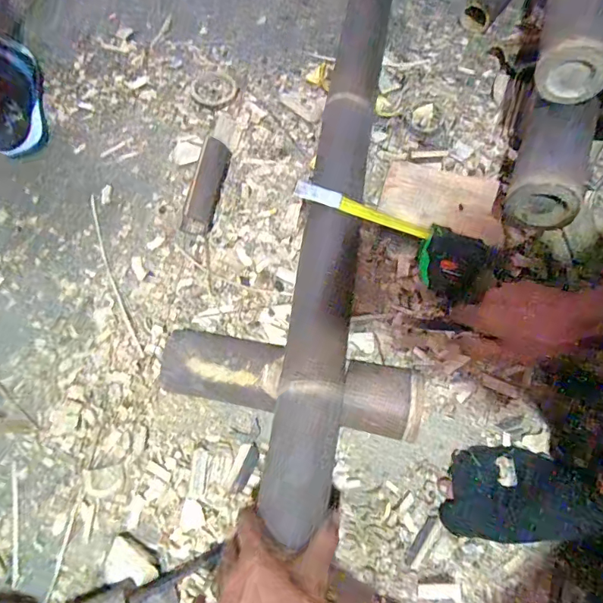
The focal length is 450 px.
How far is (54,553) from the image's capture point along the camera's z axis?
0.508 meters

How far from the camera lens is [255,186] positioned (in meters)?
0.669

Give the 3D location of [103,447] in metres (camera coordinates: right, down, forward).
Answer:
(-0.238, 0.176, 0.544)

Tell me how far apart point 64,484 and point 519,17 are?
0.989m

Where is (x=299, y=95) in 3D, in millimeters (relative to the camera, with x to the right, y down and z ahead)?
(-4, -330, 717)

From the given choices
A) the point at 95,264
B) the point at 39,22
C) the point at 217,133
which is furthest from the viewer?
the point at 39,22

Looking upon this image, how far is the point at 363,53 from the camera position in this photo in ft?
2.369

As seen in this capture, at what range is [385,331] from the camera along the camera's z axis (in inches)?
22.97

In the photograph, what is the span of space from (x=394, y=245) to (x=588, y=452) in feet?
1.111

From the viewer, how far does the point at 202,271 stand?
0.626 m

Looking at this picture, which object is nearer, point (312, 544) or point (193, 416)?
point (312, 544)

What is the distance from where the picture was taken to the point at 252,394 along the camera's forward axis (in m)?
0.531

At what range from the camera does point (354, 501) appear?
0.521 meters

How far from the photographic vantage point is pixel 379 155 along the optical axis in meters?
0.687

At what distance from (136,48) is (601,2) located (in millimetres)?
788

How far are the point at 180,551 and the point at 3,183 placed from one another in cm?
58.3

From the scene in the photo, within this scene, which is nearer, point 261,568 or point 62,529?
point 261,568

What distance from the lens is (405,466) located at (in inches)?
21.14

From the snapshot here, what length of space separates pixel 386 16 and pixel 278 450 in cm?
71.9

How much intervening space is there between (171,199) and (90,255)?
0.141 m

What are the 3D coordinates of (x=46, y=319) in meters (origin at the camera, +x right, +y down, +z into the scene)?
(-0.340, 0.024, 0.604)

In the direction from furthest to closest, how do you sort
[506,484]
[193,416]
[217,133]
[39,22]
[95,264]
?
[39,22], [217,133], [95,264], [193,416], [506,484]
